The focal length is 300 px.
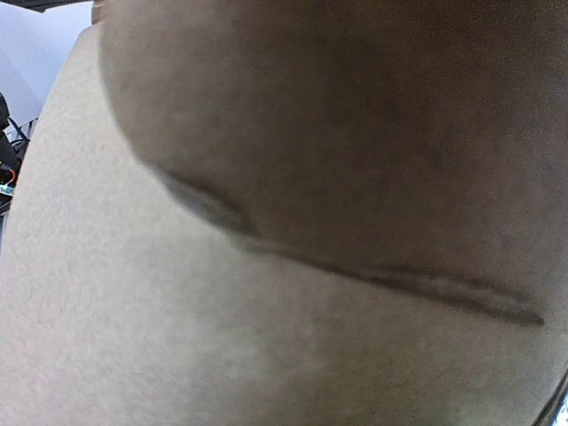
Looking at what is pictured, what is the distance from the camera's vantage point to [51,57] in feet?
1.369

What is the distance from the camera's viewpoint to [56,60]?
1.405ft

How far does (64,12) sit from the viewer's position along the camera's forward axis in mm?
394

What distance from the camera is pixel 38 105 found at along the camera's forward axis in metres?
0.462
